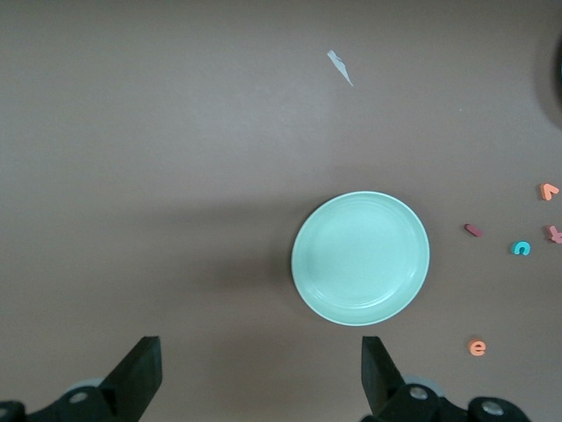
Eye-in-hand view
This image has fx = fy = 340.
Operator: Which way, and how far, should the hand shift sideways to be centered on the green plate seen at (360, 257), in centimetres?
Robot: 12.2 cm right to line up with the green plate seen at (360, 257).
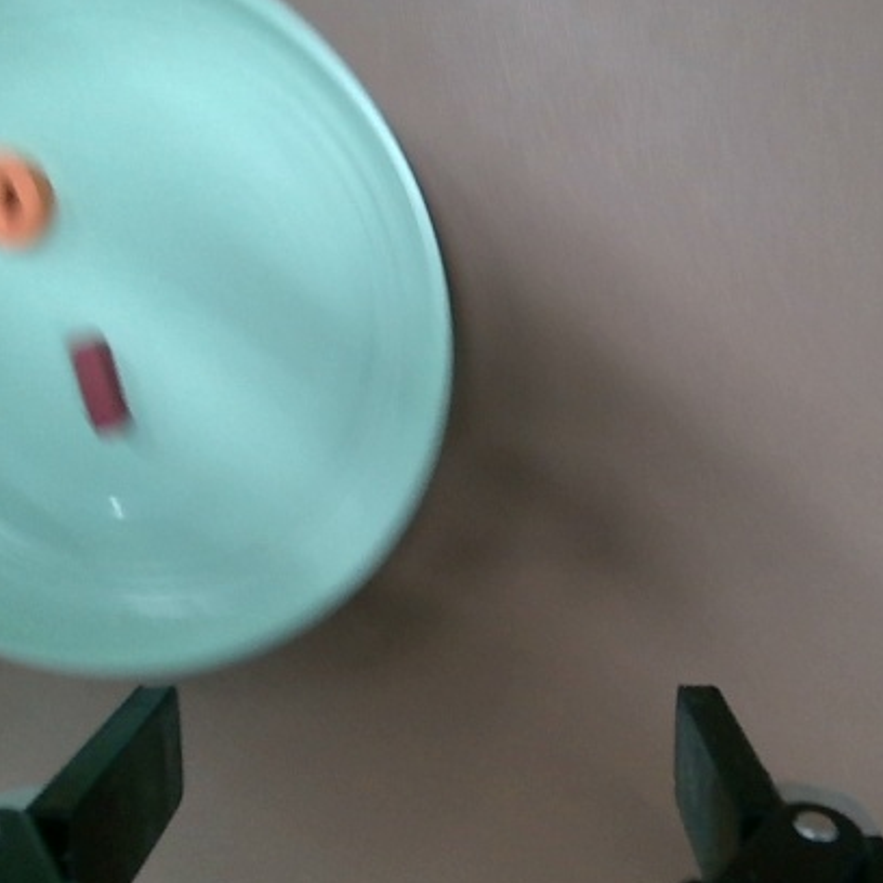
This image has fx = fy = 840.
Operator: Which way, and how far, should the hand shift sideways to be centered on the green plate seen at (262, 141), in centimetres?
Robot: 4.7 cm left to line up with the green plate seen at (262, 141).
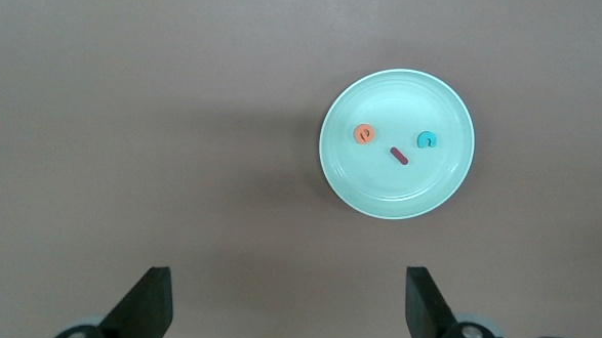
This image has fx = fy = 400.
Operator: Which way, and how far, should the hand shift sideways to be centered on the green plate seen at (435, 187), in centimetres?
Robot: 16.9 cm right to line up with the green plate seen at (435, 187).
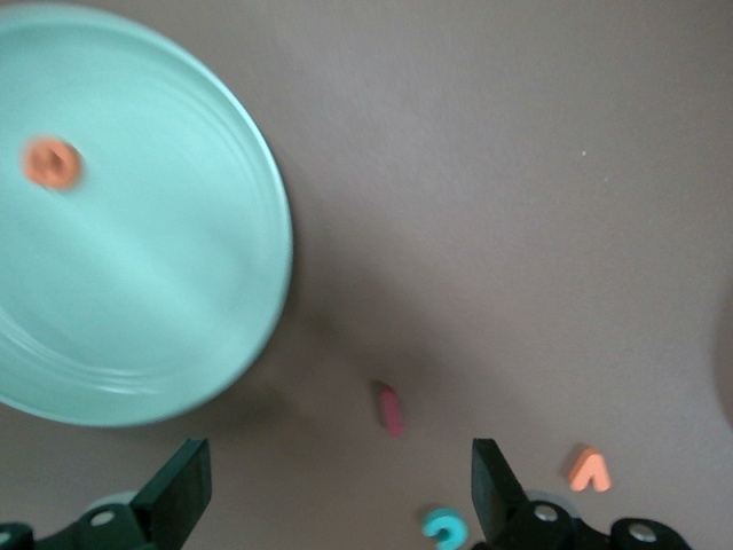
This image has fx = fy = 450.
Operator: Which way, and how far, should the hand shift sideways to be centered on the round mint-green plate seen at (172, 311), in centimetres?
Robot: 9.6 cm left to line up with the round mint-green plate seen at (172, 311).
